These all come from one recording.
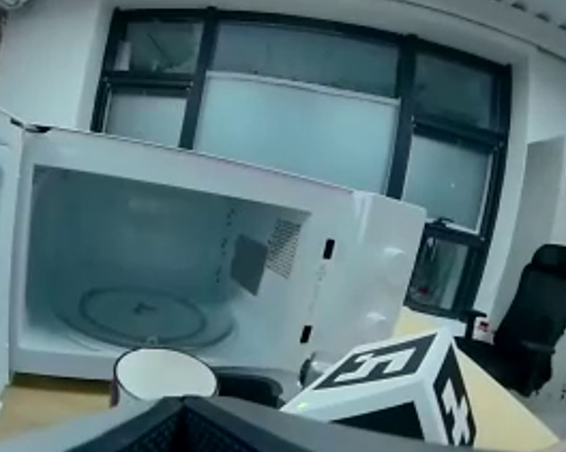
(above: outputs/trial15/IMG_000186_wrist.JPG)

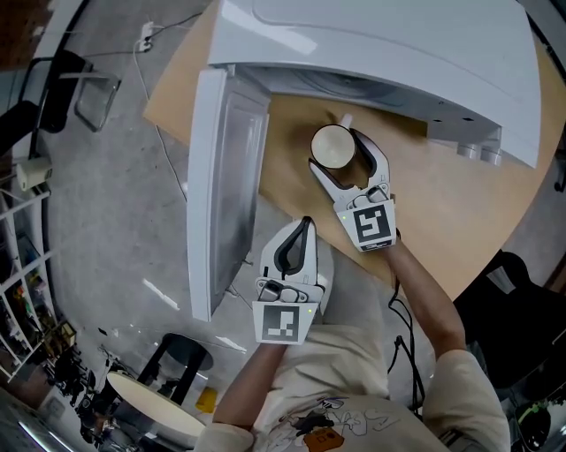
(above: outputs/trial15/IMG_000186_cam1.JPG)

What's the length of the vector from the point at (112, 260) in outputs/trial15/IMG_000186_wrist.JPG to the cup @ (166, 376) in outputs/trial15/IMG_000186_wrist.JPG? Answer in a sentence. Measured point to point, the point at (112, 260) in outputs/trial15/IMG_000186_wrist.JPG and the cup @ (166, 376) in outputs/trial15/IMG_000186_wrist.JPG are 1.1 feet apart.
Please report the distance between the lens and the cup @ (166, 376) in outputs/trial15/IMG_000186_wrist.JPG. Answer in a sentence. Seen from the camera, the cup @ (166, 376) in outputs/trial15/IMG_000186_wrist.JPG lies at a depth of 0.7 feet.
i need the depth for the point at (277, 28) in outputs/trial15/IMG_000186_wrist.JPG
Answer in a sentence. From where the picture was taken, the point at (277, 28) in outputs/trial15/IMG_000186_wrist.JPG is about 9.0 feet away.
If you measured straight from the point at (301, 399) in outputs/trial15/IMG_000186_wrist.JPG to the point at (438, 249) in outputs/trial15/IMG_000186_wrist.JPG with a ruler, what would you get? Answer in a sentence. The point at (438, 249) in outputs/trial15/IMG_000186_wrist.JPG lies at a distance from the point at (301, 399) in outputs/trial15/IMG_000186_wrist.JPG of about 9.8 feet.
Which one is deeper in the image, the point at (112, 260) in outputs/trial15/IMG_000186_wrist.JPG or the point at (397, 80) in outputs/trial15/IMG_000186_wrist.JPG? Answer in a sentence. Between the point at (397, 80) in outputs/trial15/IMG_000186_wrist.JPG and the point at (112, 260) in outputs/trial15/IMG_000186_wrist.JPG, the object deeper in the scene is the point at (397, 80) in outputs/trial15/IMG_000186_wrist.JPG.
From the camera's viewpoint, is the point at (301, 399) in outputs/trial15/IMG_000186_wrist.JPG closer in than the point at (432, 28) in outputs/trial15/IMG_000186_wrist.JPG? yes
